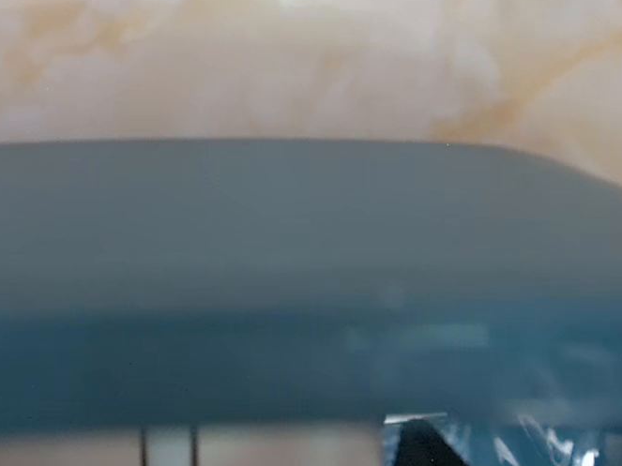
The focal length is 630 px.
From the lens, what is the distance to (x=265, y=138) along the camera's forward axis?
93mm

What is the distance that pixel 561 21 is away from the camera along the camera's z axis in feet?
0.317

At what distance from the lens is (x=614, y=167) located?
4.20 inches

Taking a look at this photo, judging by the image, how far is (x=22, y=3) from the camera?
0.077m

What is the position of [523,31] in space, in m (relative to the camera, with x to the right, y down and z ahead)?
(0.030, -0.028, 0.096)

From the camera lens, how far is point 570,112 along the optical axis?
0.102 metres

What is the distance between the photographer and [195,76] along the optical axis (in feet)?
0.286

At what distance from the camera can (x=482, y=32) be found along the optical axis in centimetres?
9.5

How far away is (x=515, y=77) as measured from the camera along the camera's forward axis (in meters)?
0.098

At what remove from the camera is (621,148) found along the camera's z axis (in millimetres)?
106
